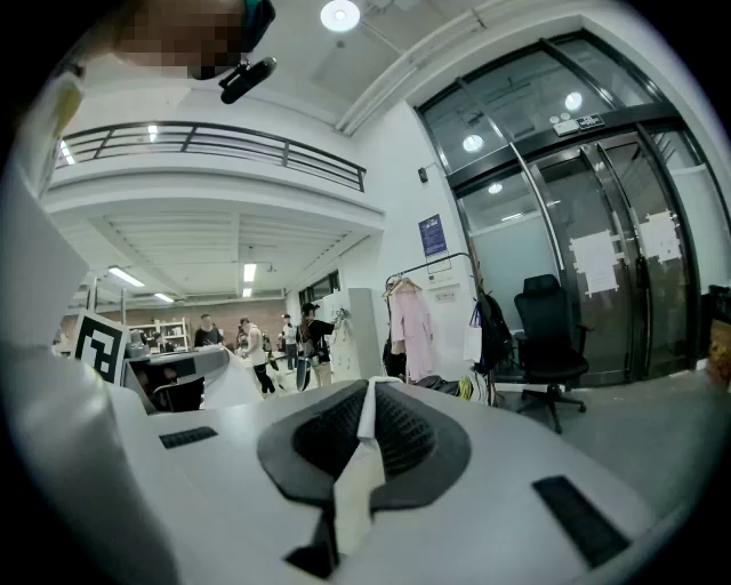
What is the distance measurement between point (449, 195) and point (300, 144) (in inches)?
89.63

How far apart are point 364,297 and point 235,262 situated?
8.429ft

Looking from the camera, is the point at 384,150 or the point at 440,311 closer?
the point at 440,311

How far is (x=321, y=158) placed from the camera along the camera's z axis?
2.285 meters

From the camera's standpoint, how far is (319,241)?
3.254m

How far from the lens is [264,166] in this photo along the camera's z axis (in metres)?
1.418

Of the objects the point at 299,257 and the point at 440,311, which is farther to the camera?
the point at 299,257

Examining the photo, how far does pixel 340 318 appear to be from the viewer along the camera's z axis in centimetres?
262.9

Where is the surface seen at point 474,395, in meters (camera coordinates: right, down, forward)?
(0.898, 0.862, 1.232)

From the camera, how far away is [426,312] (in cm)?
187.6

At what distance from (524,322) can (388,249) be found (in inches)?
76.61

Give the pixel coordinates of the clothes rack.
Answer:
[449, 257]

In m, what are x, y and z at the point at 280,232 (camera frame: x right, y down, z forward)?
(-1.491, -1.051, 2.601)

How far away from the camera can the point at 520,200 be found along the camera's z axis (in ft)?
4.750

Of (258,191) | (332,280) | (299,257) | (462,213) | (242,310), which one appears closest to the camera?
(258,191)

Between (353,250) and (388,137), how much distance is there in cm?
212.1

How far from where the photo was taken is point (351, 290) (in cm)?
264.8

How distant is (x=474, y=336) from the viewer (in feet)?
3.840
